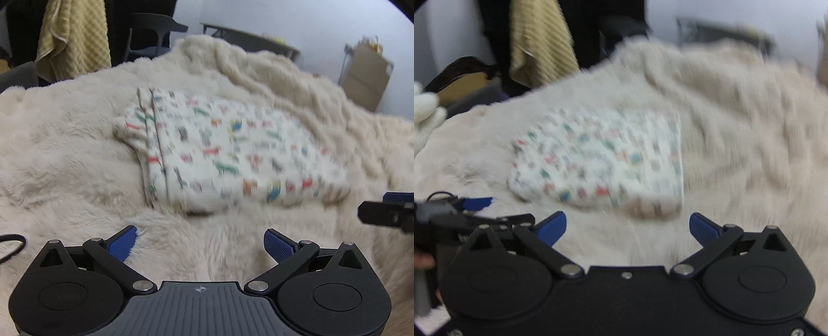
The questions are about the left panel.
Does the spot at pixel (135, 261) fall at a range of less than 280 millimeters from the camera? Yes
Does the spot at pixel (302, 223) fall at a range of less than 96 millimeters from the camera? No
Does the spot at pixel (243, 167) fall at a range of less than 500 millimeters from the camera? Yes
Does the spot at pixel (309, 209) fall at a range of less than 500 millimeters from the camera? Yes
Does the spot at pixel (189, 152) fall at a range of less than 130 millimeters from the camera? No
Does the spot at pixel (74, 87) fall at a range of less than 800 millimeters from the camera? Yes
